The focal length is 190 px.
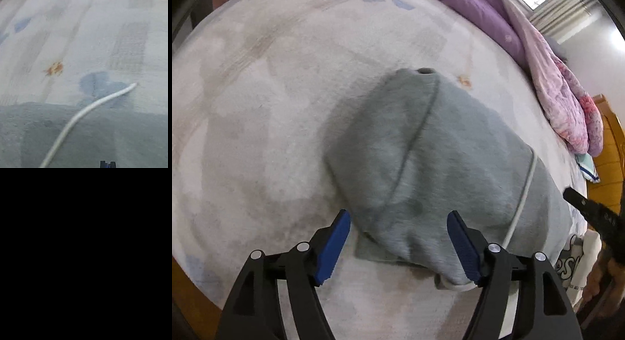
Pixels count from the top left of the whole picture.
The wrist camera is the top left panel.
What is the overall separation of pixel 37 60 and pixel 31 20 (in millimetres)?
197

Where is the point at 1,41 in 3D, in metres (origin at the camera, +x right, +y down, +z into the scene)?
(-0.244, -0.136, 0.500)

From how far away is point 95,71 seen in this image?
0.950 ft

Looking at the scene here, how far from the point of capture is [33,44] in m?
0.415

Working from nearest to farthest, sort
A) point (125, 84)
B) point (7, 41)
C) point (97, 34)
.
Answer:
point (125, 84)
point (97, 34)
point (7, 41)

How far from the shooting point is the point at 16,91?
0.338 metres

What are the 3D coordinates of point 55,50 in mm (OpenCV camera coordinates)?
(-57, -68, 366)

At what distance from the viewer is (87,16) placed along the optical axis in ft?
1.352

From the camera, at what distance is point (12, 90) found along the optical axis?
13.64 inches

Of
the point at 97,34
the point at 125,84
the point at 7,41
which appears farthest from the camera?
the point at 7,41

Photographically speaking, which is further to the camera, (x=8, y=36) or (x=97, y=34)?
(x=8, y=36)

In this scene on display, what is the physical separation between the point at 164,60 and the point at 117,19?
0.529ft

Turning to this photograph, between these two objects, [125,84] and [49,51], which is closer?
[125,84]

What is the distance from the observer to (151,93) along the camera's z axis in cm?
22.3

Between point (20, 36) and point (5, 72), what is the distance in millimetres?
122

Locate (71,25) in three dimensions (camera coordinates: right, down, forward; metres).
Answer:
(-0.031, -0.138, 0.411)

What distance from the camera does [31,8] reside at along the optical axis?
1.821 feet

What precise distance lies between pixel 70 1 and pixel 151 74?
0.356 metres

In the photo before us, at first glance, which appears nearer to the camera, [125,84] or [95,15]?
[125,84]

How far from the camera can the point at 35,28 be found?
1.511 ft

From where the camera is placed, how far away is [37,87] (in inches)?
12.57

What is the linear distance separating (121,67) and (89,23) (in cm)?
16.2

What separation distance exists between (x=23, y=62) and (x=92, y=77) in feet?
0.591
